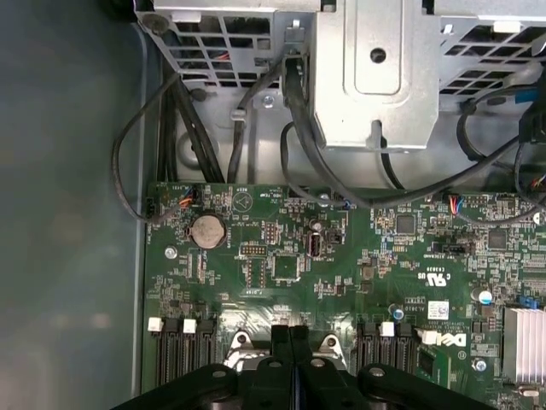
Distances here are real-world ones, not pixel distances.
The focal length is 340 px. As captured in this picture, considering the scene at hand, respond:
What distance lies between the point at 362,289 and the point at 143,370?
0.145 meters

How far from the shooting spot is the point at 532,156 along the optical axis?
218 mm

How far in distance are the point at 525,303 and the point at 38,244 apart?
0.851 feet

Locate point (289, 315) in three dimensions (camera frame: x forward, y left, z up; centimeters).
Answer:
(21.1, -1.2, -6.6)

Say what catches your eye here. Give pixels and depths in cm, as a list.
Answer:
- grey metal drive cage [375, 51]: 13.1 cm

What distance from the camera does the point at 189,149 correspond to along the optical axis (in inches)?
8.97

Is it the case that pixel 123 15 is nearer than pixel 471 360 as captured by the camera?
Yes

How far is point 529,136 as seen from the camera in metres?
0.161

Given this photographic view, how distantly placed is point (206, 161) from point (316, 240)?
8.8 centimetres

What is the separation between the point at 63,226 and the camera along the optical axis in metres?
0.134

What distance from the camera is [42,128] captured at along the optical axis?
0.388ft

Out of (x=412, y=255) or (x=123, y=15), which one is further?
(x=412, y=255)

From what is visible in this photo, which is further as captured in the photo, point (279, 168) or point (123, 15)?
point (279, 168)

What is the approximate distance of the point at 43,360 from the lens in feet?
0.407

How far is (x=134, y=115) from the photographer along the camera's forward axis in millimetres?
195

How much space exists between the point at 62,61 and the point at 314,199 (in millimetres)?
139

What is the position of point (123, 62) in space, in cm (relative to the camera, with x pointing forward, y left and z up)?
(17.9, 7.9, 7.8)

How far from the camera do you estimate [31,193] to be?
0.374ft
